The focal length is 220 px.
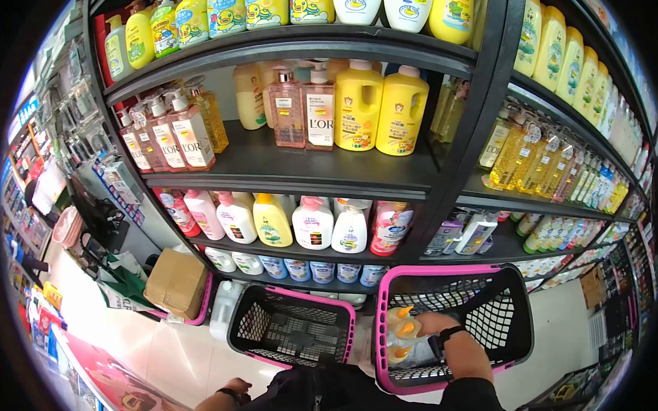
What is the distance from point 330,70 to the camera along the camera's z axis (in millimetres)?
454

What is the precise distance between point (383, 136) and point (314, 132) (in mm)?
162

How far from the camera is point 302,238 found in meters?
0.676

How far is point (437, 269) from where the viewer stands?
1.866ft

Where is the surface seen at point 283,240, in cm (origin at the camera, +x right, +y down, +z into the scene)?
(-15.0, 11.6, 70.3)

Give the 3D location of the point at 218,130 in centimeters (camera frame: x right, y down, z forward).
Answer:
(-28.9, -19.5, 49.8)

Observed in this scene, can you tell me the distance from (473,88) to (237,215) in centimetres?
67.5

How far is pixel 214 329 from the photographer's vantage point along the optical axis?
0.831 metres

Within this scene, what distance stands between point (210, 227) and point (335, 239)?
0.434 m

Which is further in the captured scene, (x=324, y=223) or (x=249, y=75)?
(x=324, y=223)

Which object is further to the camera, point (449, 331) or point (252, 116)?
point (252, 116)

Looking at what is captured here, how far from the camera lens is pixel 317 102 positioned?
427 millimetres

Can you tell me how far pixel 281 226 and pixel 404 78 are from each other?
524 millimetres

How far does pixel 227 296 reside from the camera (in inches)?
38.62

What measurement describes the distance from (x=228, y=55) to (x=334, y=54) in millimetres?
175

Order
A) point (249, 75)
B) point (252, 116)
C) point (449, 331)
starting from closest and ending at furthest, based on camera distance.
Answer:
point (449, 331), point (249, 75), point (252, 116)

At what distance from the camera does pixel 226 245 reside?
0.813m

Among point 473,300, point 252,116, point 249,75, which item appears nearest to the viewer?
point 249,75

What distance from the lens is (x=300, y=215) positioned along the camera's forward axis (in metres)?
0.611

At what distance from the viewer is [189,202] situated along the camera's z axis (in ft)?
1.952

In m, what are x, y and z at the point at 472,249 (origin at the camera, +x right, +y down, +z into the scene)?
(0.529, 0.162, 0.674)

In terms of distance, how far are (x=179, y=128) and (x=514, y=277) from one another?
1132 millimetres
